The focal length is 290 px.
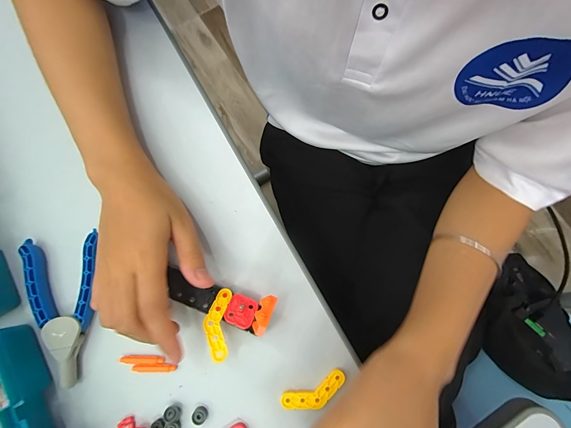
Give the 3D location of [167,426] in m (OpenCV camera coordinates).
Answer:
(-0.099, 0.180, 0.241)

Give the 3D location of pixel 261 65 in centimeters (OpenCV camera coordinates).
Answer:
(-2.6, -15.9, 30.6)

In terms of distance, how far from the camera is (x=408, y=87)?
0.241m

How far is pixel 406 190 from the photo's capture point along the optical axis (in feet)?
1.280

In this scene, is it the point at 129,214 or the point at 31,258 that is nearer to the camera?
the point at 129,214

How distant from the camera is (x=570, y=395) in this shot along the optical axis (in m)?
0.468

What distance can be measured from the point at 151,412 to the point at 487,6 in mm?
387

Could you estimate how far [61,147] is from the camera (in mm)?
336

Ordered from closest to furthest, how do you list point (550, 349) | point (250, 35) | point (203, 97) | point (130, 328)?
point (130, 328) → point (250, 35) → point (203, 97) → point (550, 349)

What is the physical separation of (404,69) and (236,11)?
15.4 cm

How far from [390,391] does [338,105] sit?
0.257 m

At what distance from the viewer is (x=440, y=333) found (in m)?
0.207

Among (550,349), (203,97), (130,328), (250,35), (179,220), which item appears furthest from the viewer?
(550,349)

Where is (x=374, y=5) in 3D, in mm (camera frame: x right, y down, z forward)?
(63, -147, 202)

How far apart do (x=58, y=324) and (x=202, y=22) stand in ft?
3.741

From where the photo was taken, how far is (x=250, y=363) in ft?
0.841

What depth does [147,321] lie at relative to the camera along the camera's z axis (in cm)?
20.6

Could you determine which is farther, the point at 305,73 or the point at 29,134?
the point at 29,134

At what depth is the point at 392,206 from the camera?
1.285ft

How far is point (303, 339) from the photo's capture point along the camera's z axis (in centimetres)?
26.2

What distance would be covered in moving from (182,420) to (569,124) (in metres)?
0.392

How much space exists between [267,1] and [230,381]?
32.3 centimetres

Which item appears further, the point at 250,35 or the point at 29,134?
the point at 29,134
